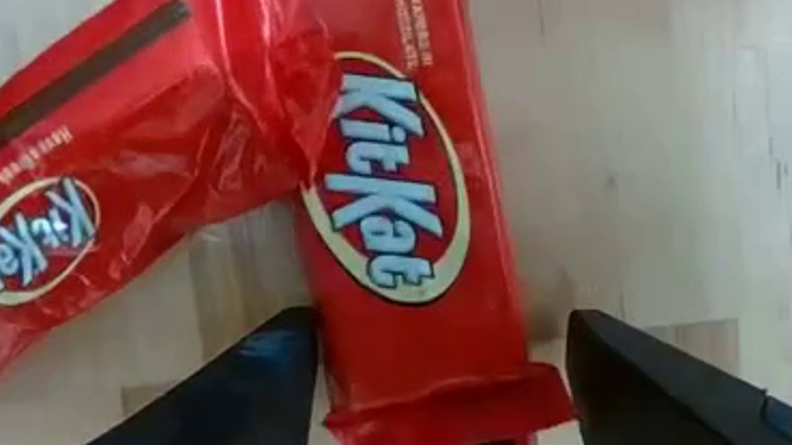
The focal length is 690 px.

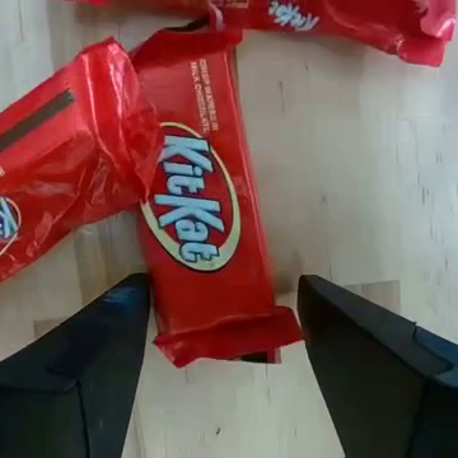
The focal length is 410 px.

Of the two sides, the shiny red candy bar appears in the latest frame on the left.
